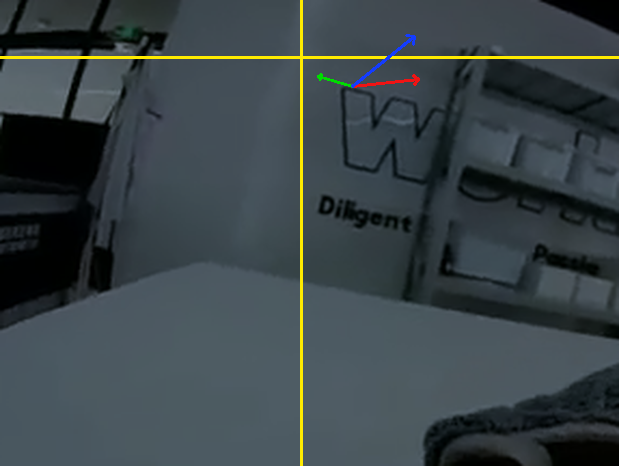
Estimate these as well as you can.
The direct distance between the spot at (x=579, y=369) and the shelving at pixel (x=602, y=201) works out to 1.77 meters.
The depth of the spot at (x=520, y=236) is 2.49 meters.
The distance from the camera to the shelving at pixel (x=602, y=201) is 1.92 meters.
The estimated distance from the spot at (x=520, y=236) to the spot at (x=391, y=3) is 1.64 meters.
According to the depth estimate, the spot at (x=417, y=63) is 2.52 meters from the camera.
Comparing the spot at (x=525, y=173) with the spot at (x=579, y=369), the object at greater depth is the spot at (x=525, y=173).
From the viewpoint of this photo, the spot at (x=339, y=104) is 2.53 meters away.
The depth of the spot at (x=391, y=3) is 2.53 meters.
